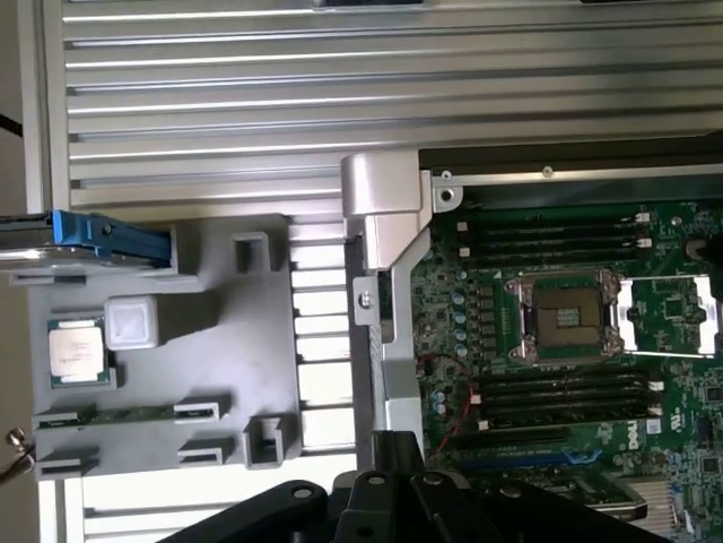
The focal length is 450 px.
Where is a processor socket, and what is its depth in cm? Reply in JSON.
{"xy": [568, 322], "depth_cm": 36.8}
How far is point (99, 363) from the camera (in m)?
0.35
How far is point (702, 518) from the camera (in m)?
0.37
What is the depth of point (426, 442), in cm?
36.1
